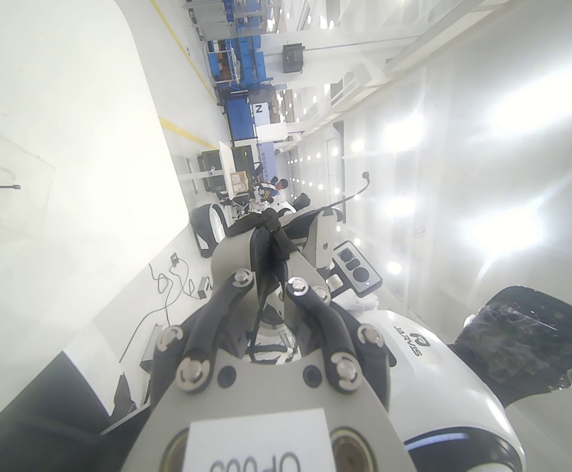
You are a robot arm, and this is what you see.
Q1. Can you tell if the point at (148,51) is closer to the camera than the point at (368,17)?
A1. yes

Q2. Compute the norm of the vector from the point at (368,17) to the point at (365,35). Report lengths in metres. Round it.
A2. ~0.3m

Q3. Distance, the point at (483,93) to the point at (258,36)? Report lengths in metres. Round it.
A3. ~4.5m

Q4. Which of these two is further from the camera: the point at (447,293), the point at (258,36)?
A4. the point at (258,36)

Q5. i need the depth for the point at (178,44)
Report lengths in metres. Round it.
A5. ~3.1m

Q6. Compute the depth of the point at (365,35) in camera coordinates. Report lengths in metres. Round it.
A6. ~4.3m

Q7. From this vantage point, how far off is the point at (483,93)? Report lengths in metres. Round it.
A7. ~2.7m

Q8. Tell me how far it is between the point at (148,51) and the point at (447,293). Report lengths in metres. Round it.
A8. ~5.4m

